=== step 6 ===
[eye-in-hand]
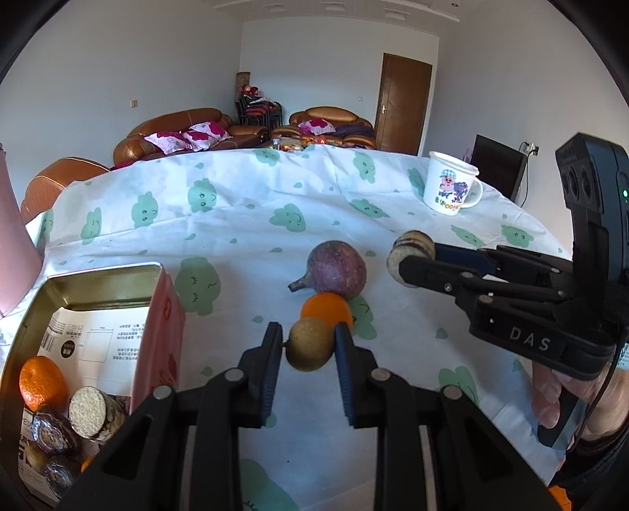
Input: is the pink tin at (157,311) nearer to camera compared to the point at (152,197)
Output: yep
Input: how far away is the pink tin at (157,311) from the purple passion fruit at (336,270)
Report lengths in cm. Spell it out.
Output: twelve centimetres
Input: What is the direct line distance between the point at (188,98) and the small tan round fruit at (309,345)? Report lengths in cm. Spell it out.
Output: three hundred seventy-five centimetres
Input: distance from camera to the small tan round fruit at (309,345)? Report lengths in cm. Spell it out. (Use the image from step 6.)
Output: eleven centimetres
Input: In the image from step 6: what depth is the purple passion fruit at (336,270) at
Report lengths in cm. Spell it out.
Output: seventeen centimetres
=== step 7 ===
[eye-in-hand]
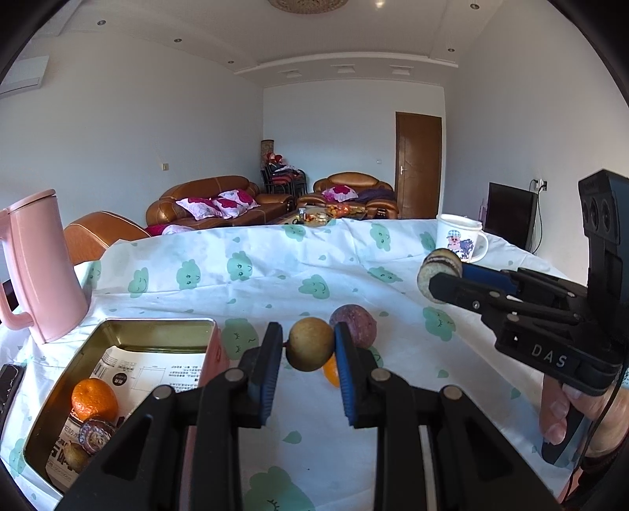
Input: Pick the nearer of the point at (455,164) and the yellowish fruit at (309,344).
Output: the yellowish fruit at (309,344)
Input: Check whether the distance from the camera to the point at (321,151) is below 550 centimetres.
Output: yep
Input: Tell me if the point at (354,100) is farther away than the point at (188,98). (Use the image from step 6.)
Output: yep
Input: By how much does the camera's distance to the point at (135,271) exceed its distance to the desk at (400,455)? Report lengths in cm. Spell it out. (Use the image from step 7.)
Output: thirty centimetres
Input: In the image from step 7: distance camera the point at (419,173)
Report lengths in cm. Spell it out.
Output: three hundred seventy-seven centimetres
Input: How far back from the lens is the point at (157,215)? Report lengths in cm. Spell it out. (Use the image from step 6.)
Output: twenty-nine centimetres
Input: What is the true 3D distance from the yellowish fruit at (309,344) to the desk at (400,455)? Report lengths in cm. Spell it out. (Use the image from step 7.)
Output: seven centimetres
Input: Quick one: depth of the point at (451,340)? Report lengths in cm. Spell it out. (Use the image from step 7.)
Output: twenty-three centimetres
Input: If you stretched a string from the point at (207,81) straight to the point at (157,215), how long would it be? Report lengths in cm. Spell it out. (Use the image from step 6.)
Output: three hundred eighty-eight centimetres
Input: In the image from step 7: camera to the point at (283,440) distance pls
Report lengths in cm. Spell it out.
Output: fourteen centimetres
